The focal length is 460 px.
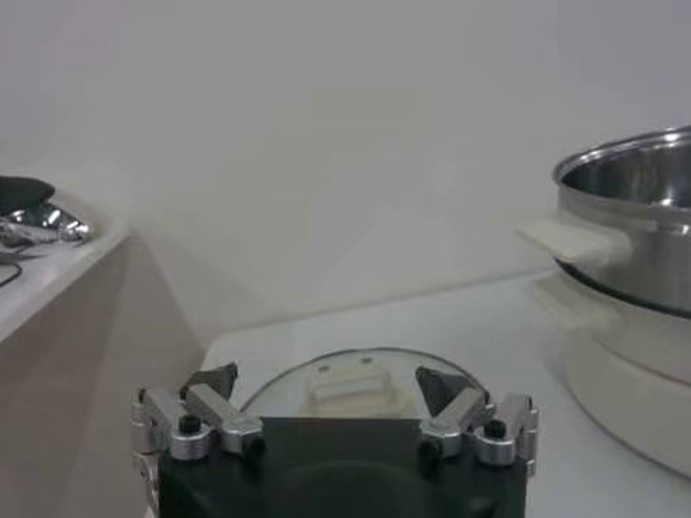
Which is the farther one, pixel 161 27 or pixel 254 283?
pixel 254 283

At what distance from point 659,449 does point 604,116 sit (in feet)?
1.49

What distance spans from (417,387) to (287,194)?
1.051 ft

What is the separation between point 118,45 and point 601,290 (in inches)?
24.35

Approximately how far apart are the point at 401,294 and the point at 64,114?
1.807ft

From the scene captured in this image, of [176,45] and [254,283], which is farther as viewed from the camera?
[254,283]

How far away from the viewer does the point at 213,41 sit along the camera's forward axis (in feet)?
1.94

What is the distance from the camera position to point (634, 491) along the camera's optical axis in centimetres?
36.9

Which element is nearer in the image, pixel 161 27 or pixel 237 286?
pixel 161 27

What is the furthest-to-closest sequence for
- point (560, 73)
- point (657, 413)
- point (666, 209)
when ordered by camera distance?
1. point (560, 73)
2. point (657, 413)
3. point (666, 209)

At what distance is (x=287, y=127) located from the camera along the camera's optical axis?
63.3 centimetres

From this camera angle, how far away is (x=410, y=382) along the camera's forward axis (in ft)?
1.75

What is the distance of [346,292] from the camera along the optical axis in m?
0.72

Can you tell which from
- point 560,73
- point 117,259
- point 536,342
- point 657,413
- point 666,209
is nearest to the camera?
point 666,209

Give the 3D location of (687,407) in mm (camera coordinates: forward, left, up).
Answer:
(342, -241, -105)

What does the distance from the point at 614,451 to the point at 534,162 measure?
40.1cm

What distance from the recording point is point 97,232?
61.4cm

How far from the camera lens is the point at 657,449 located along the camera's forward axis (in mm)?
373

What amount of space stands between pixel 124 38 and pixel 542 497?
2.245 feet

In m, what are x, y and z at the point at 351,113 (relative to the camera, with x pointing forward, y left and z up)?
(0.632, -0.007, 0.198)

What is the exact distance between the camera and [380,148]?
2.136 ft

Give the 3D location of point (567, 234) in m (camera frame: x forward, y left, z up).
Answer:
(0.358, -0.165, 0.018)

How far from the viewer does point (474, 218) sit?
0.69 metres
